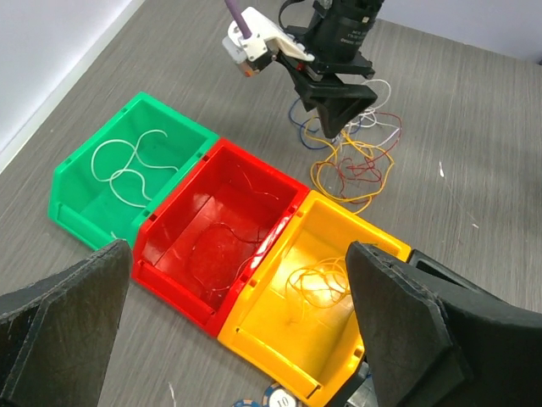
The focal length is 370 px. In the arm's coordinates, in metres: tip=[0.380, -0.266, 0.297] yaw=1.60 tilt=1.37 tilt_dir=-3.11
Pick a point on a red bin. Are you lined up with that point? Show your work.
Red bin: pixel (210, 232)
Going straight down, the gripper lands at: (244, 339)
Gap right in the image ~ -0.044 m
Gap up in the image ~ 0.130 m
Image right, in the arm's axes = (cos(yaw), sin(yaw)) = (cos(1.60), sin(1.60)) = (-0.029, 1.000)
Image up, in the arm's axes = (-sin(yaw), cos(yaw)) = (-1.000, -0.029)
Move = gap right * image right + gap up * image up = -0.044 * (-0.029, 1.000) + 0.130 * (-1.000, -0.029) = (-0.129, -0.048) m
Goal = tip + move = (0.380, -0.266) + (-0.129, -0.048) = (0.251, -0.314) m
Length of the move = sqrt((-0.129)**2 + (-0.048)**2) = 0.138 m
Lined up (within 0.02 m)? 0.138 >= 0.02, so no
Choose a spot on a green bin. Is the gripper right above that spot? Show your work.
Green bin: pixel (100, 215)
Going straight down, the gripper lands at: (244, 339)
Gap right in the image ~ -0.183 m
Gap up in the image ~ 0.150 m
Image right, in the arm's axes = (cos(yaw), sin(yaw)) = (cos(1.60), sin(1.60)) = (-0.029, 1.000)
Image up, in the arm's axes = (-sin(yaw), cos(yaw)) = (-1.000, -0.029)
Move = gap right * image right + gap up * image up = -0.183 * (-0.029, 1.000) + 0.150 * (-1.000, -0.029) = (-0.145, -0.187) m
Goal = tip + move = (0.380, -0.266) + (-0.145, -0.187) = (0.235, -0.453) m
Length of the move = sqrt((-0.145)**2 + (-0.187)**2) = 0.237 m
Lined up (within 0.02 m)? 0.237 >= 0.02, so no
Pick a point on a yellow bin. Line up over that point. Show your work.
Yellow bin: pixel (297, 338)
Going straight down, the gripper lands at: (244, 339)
Gap right in the image ~ 0.057 m
Gap up in the image ~ 0.007 m
Image right, in the arm's axes = (cos(yaw), sin(yaw)) = (cos(1.60), sin(1.60)) = (-0.029, 1.000)
Image up, in the arm's axes = (-sin(yaw), cos(yaw)) = (-1.000, -0.029)
Move = gap right * image right + gap up * image up = 0.057 * (-0.029, 1.000) + 0.007 * (-1.000, -0.029) = (-0.009, 0.057) m
Goal = tip + move = (0.380, -0.266) + (-0.009, 0.057) = (0.371, -0.209) m
Length of the move = sqrt((-0.009)**2 + 0.057**2) = 0.058 m
Lined up already (within 0.02 m)? 0.058 >= 0.02, so no
